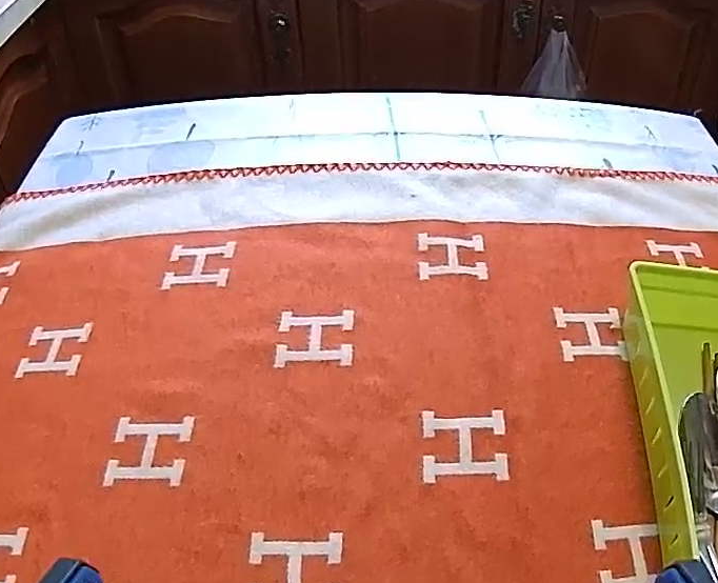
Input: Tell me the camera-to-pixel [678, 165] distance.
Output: Approx. 21.3 in.
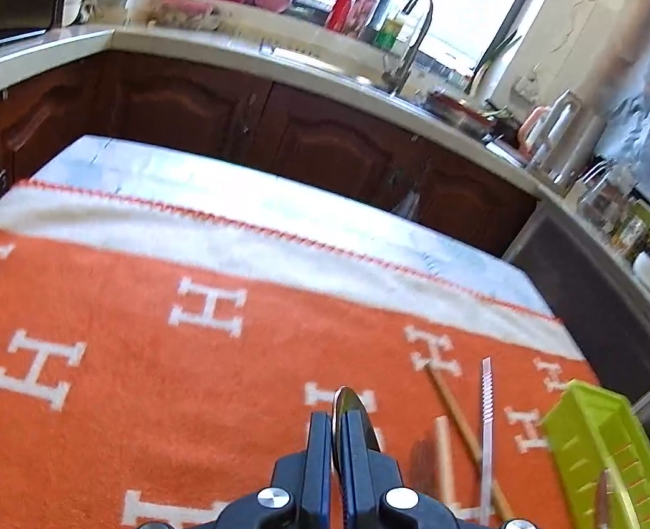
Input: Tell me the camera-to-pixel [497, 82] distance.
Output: Approx. 50.4 in.
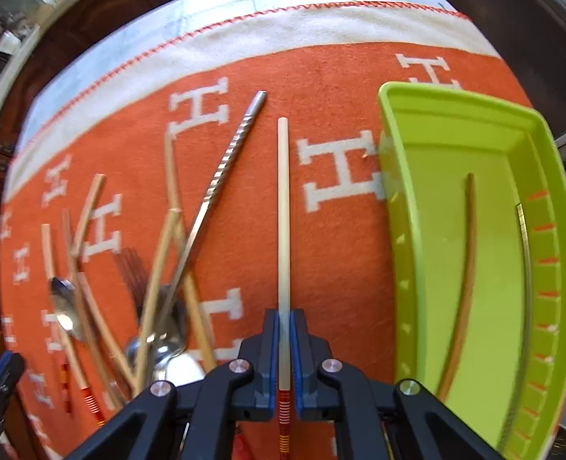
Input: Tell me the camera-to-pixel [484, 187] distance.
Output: Approx. 4.7 in.
